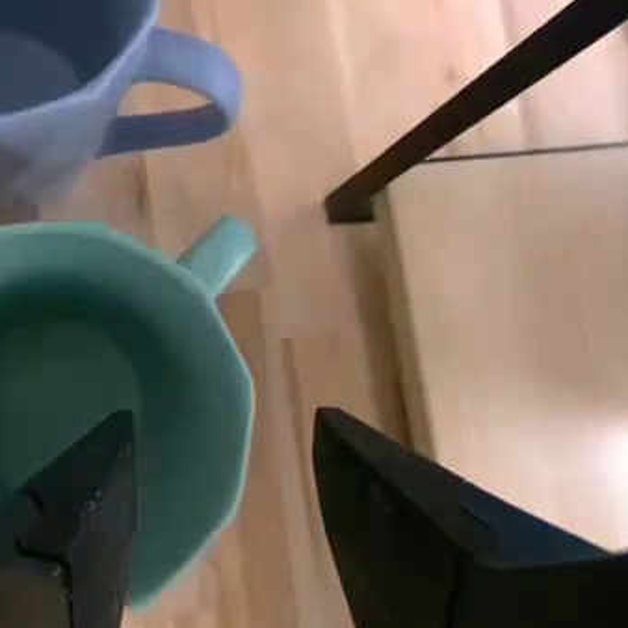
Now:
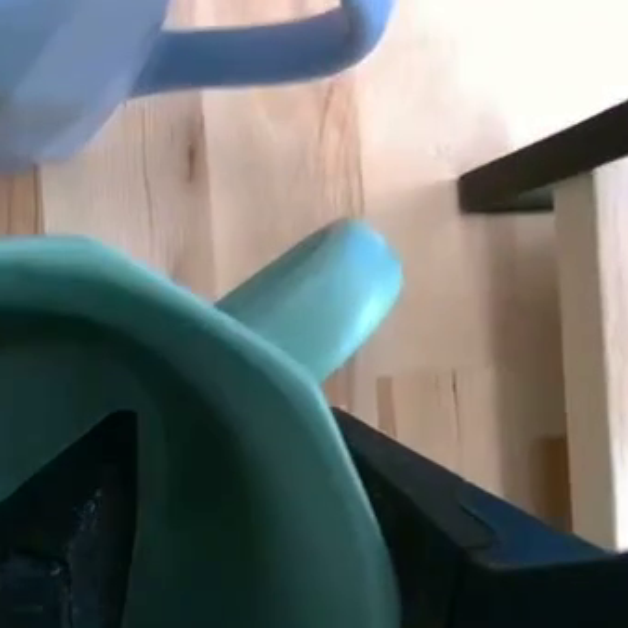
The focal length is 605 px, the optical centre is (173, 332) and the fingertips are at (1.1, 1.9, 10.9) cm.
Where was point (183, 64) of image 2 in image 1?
[129, 135]
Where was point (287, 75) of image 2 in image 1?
[190, 140]
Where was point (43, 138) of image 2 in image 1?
[43, 188]
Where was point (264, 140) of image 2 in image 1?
[189, 182]
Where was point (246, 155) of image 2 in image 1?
[177, 193]
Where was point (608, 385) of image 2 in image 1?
[416, 337]
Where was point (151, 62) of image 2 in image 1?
[106, 136]
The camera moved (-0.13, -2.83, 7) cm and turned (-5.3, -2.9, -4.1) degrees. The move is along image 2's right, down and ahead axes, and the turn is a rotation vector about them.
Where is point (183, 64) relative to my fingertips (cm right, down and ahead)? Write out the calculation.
Same point in image 1: (129, 135)
Lens distortion: small
With the camera's turn undone = (129, 135) rotated by (5.3, 2.9, 4.1) degrees = (175, 70)
Disparity in x = 175 - 183 = -8 px, too small to triangulate
Depth: about 12.5 cm
Right of the camera = (x - centre x) * depth / focal length = (183 - 173) * 12.5 / 605 = 0.2 cm
Down from the camera = (y - centre y) * depth / focal length = (64 - 332) * 12.5 / 605 = -5.5 cm
From the fingertips = (right, down, depth) - fingertips = (0.2, -5.5, 12.5) - (1.1, 1.9, 10.9) = (-0.9, -7.4, 1.6) cm
Is that point where the fingertips would close? no
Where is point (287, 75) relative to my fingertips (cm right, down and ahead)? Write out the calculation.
Same point in image 1: (190, 140)
Lens distortion: small
With the camera's turn undone = (190, 140) rotated by (5.3, 2.9, 4.1) degrees = (238, 79)
Disparity in x = 238 - 287 = -49 px
Pixels from centre = 238 - 173 = 65 px
Depth = (focal length * move right - pixels from centre * move ahead) / disparity = (605 * (-0.13) - 65 * 7) / (-49) = (-78.65 - 455) / (-49) = -533.65 / (-49) = 10.9 cm
Right of the camera = (x - centre x) * depth / focal length = (287 - 173) * 10.9 / 605 = 2.1 cm
Down from the camera = (y - centre y) * depth / focal length = (75 - 332) * 10.9 / 605 = -4.6 cm
From the fingertips = (right, down, depth) - fingertips = (2.1, -4.6, 10.9) - (1.1, 1.9, 10.9) = (1.0, -6.5, 0.0) cm
Is that point where the fingertips would close? no
